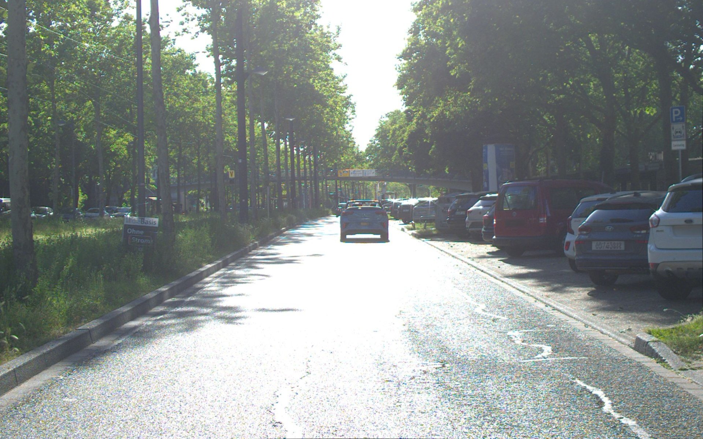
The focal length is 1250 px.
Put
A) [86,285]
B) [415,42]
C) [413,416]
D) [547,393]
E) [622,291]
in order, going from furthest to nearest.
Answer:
[415,42] > [622,291] > [86,285] > [547,393] > [413,416]

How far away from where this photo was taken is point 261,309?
17041mm

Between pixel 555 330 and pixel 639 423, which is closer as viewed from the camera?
pixel 639 423

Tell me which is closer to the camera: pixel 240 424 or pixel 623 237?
pixel 240 424

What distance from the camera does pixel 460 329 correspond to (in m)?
14.5

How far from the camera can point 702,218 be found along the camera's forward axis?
52.3 ft

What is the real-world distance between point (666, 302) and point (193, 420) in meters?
10.1

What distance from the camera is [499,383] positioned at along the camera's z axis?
34.1ft

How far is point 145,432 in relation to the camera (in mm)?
8231

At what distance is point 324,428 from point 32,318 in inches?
213

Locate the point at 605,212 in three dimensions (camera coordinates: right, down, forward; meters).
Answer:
(4.01, -0.05, 19.66)

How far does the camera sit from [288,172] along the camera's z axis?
78872 millimetres

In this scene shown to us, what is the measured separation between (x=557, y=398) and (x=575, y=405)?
11.9 inches

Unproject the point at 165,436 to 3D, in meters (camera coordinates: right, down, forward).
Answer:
(-1.18, 1.42, 8.08)

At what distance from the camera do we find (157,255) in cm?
2156

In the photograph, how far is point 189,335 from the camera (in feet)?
45.9

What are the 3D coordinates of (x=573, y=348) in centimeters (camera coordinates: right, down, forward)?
(227, 135, 1273)

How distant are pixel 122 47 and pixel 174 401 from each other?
230 feet

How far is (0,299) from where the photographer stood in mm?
13052

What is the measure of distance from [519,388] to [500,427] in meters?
1.66

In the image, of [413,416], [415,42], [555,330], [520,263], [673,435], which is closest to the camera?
[673,435]

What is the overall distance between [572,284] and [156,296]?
745 cm
